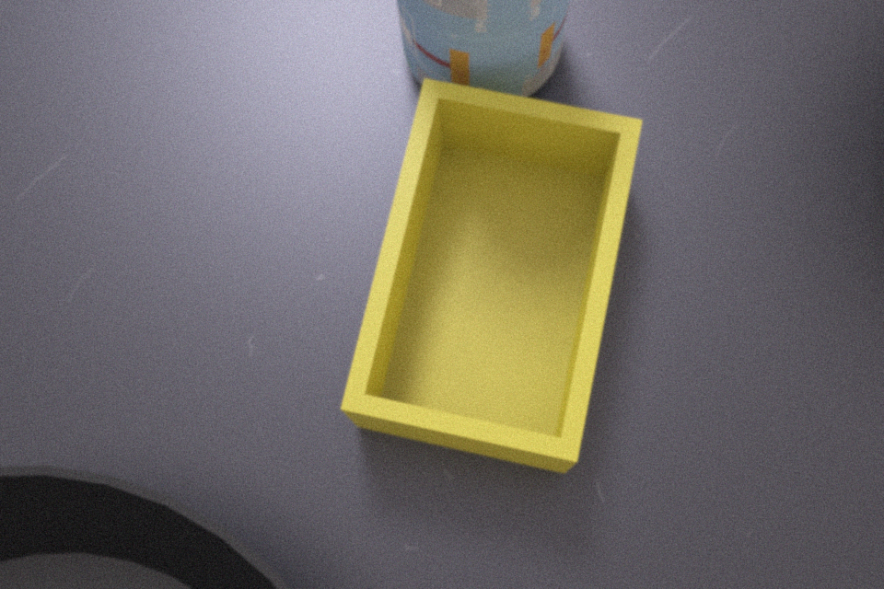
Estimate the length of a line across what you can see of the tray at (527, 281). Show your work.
Actual span ≈ 7.6 cm
Edges: (380, 252), (608, 297)
Span in pixels = √((608 − 380)² + (297 − 252)²) = 232 px
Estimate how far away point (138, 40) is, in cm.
40.4
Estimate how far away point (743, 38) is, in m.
0.40
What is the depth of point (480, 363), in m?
0.36
